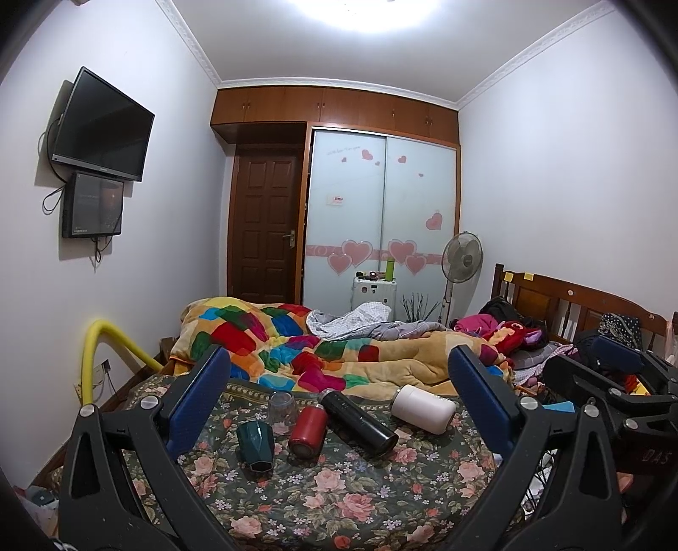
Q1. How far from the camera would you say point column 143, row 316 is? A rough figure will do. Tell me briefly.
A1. Roughly 1.4 m.

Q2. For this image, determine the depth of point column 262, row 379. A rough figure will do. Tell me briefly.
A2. Depth: 0.8 m.

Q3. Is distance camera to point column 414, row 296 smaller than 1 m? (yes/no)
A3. no

